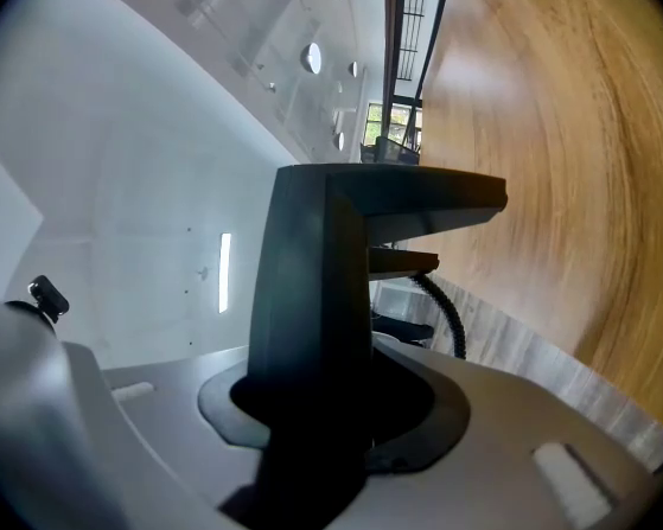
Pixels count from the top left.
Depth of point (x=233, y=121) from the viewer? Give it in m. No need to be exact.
1.36
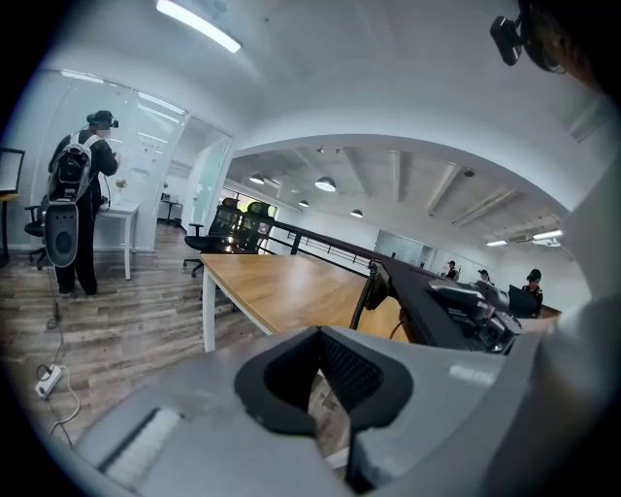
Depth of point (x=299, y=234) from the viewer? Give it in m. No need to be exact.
1.62
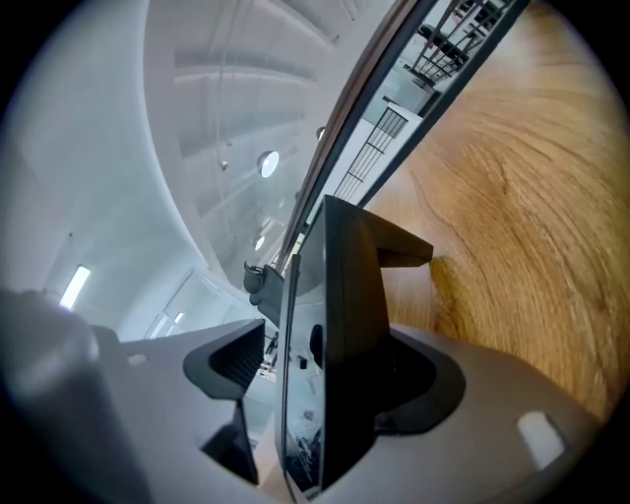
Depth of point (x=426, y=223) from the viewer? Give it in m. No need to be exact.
0.16
